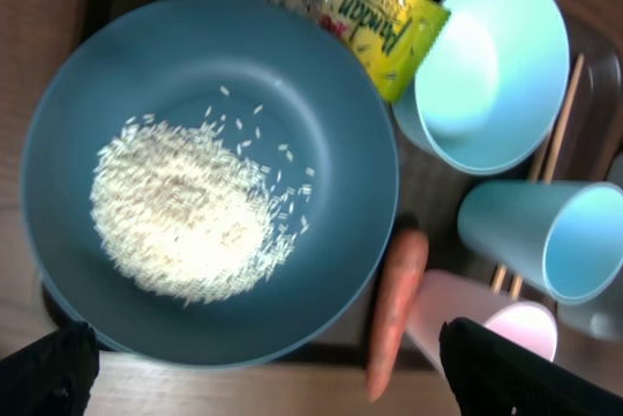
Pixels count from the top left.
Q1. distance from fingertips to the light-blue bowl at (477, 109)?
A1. 0.270 metres

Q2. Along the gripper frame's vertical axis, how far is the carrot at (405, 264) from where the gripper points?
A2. 0.082 metres down

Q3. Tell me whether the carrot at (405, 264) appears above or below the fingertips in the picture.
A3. above

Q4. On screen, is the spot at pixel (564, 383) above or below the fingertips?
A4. below

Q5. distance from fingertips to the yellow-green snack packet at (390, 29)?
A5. 0.187 metres

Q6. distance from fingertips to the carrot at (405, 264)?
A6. 0.202 metres

